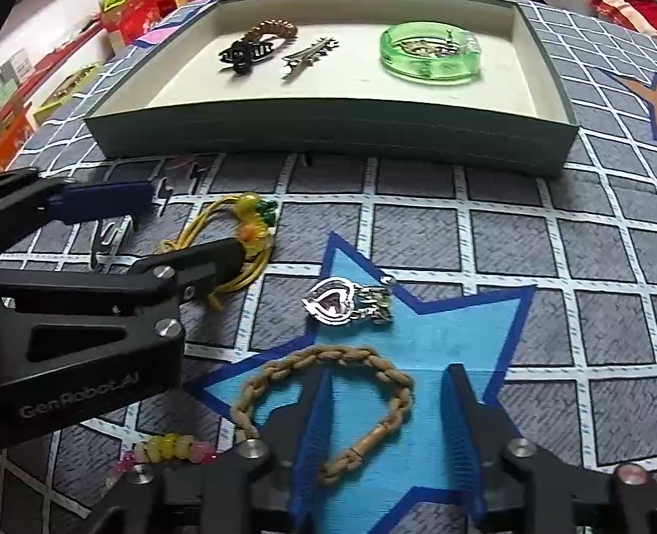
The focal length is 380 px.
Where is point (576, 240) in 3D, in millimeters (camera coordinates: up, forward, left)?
(13, 147, -112)

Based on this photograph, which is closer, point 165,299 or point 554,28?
point 165,299

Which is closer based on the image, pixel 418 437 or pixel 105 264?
pixel 418 437

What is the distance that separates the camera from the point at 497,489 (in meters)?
0.063

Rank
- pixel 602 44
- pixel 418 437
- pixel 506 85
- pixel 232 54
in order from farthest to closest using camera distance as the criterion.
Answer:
pixel 602 44 > pixel 232 54 > pixel 506 85 > pixel 418 437

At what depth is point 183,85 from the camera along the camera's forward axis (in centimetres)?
26.6

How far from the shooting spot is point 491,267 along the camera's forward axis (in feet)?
0.477

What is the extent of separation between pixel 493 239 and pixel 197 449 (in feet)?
0.470

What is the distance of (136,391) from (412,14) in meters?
0.342

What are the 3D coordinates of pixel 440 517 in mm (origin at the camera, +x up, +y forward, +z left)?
(-79, 98, -33)

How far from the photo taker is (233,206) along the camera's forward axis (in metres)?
0.181

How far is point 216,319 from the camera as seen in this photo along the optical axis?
0.486ft

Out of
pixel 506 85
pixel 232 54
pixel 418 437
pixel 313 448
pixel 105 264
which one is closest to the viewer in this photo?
pixel 313 448

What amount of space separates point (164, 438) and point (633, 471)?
14.2 cm

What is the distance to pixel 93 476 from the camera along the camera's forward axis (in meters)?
0.115

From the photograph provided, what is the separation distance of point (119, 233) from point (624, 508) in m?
0.227

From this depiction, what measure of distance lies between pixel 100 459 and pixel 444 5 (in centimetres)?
38.9

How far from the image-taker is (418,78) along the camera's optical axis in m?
0.225

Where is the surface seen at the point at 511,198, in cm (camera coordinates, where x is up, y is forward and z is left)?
(3.3, 16.3, -8.5)

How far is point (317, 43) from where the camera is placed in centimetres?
25.4

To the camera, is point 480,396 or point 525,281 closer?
point 480,396

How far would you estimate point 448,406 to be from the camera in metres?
0.106

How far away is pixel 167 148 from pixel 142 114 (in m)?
0.028
